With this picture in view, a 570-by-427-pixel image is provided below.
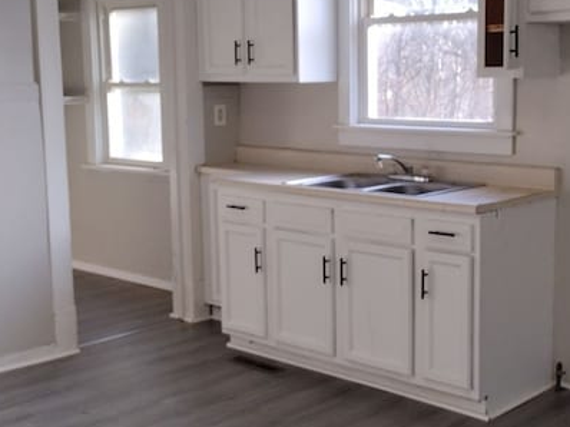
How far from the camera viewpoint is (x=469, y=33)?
4.13 m

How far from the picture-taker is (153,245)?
19.8 feet

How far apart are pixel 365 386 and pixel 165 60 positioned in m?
2.19

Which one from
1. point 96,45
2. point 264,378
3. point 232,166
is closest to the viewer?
point 264,378

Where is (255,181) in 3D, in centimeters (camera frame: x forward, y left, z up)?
(442, 14, 15)

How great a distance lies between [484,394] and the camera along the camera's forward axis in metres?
3.63

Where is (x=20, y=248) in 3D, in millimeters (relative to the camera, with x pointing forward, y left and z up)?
(4474, 1262, -168)

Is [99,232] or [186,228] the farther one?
[99,232]

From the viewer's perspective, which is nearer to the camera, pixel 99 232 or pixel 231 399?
pixel 231 399

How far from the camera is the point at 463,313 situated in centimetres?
361

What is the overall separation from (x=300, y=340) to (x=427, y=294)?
0.81 metres

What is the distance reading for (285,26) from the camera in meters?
4.55

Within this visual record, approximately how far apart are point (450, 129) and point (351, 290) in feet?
2.94

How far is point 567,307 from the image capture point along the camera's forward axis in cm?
392

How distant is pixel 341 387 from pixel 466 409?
609mm

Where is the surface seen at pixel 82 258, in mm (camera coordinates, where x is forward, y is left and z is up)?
(6633, 1440, -321)

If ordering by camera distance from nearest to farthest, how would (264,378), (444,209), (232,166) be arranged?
(444,209) → (264,378) → (232,166)

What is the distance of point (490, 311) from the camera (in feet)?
11.8

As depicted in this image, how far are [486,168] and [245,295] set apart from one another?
133 centimetres

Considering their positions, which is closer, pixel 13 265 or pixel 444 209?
pixel 444 209

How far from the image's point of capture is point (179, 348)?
4.74 m

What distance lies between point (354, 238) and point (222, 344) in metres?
1.17

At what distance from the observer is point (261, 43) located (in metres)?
4.69
